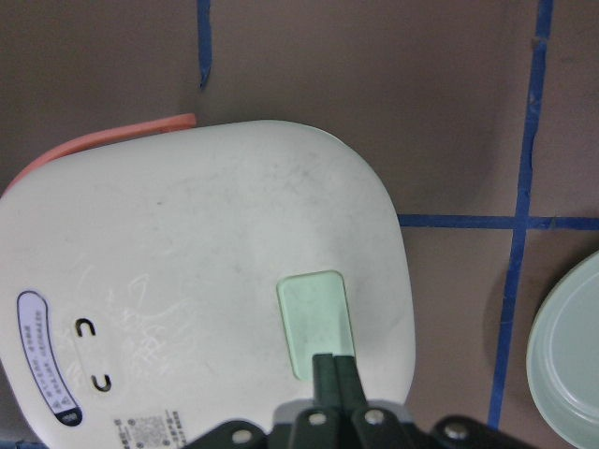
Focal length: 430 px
<question>Am I right that the surface at <211, 115> is closer to the camera than the surface at <212, 178>, or not?
A: No
B: Yes</question>
<answer>A</answer>
<question>Am I right that the surface at <305, 53> is closer to the camera than the pale green button @ <317, 323>, or not?
A: No
B: Yes</question>
<answer>A</answer>
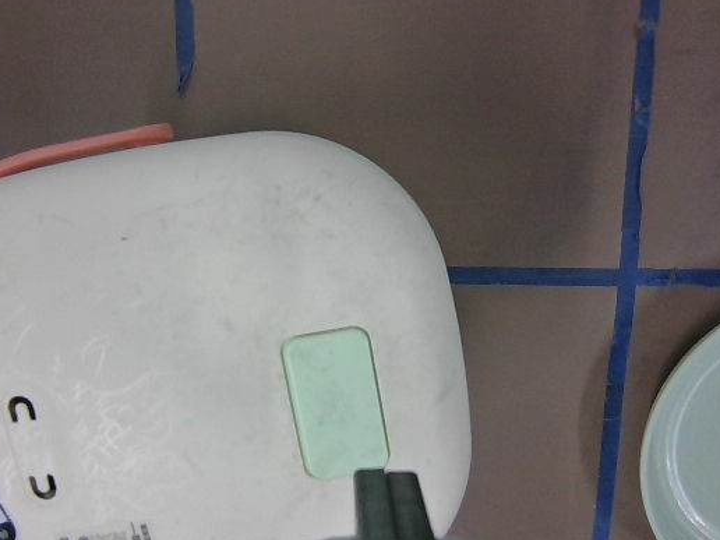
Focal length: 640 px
<question>Am I right that the button @ <335, 402> is closer to the camera than the surface at <655, 378>, or not?
A: Yes
B: No</question>
<answer>A</answer>
<question>Am I right that the surface at <90, 403> is closer to the camera than the surface at <570, 62>, or not?
A: No
B: Yes</question>
<answer>B</answer>
